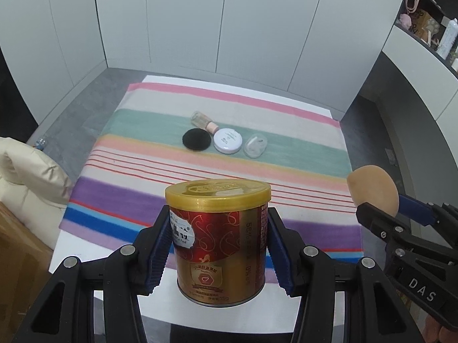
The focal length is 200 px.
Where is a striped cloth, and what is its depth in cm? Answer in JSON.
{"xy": [138, 155], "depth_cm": 37.2}
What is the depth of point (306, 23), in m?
0.813
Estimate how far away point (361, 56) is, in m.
0.824
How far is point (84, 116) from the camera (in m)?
1.034
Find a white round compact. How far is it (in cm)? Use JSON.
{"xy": [227, 140], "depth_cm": 39.4}
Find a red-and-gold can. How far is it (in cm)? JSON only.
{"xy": [218, 217], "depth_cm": 8.4}
